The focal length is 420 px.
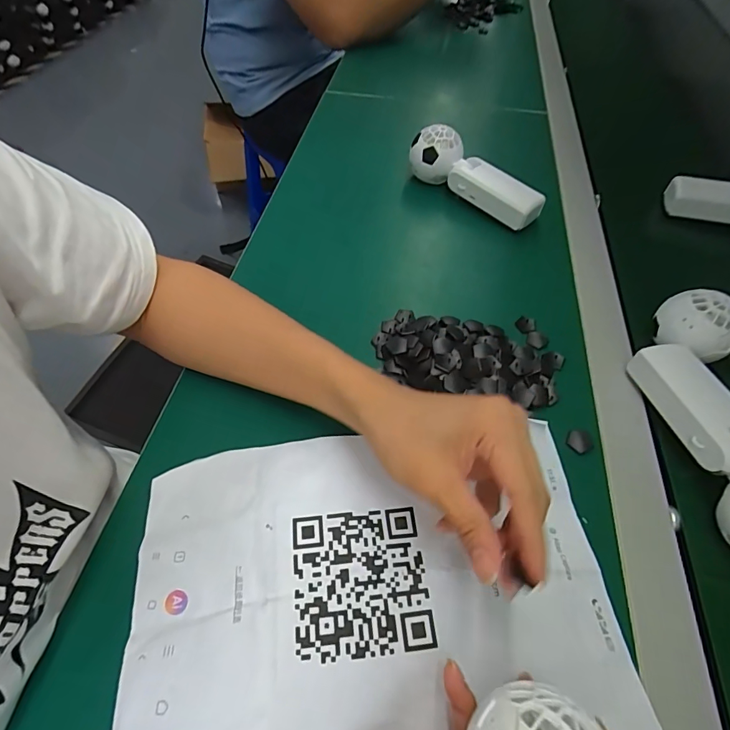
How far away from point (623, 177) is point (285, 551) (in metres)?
1.000

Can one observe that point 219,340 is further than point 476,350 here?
No

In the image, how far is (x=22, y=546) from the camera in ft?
0.697

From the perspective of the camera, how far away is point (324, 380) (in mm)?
281

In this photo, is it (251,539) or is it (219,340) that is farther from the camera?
(219,340)

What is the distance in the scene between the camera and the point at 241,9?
2.803 ft

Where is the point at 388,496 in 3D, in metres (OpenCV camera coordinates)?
(0.017, 0.093, 0.302)

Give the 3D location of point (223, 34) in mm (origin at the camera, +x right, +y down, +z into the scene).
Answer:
(-308, -717, 922)

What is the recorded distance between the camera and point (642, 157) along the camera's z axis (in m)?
0.850

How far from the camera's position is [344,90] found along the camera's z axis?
0.676 m

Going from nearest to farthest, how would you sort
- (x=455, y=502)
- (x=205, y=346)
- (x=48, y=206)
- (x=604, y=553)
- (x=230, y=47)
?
(x=455, y=502), (x=48, y=206), (x=604, y=553), (x=205, y=346), (x=230, y=47)

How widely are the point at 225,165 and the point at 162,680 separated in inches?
64.49

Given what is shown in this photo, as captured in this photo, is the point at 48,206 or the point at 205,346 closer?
the point at 48,206

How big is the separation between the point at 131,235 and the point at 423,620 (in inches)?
12.93

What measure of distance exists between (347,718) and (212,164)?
5.679 ft

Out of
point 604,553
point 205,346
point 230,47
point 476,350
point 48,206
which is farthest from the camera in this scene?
point 230,47

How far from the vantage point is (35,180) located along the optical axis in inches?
9.99

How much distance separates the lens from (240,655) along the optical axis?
0.249 metres

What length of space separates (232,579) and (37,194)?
26.1 cm

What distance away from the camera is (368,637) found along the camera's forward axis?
0.257m

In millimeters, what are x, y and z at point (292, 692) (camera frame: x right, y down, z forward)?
(-41, 185, 240)

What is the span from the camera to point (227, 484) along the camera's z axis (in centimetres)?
30.4

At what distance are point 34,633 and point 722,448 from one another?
441 millimetres
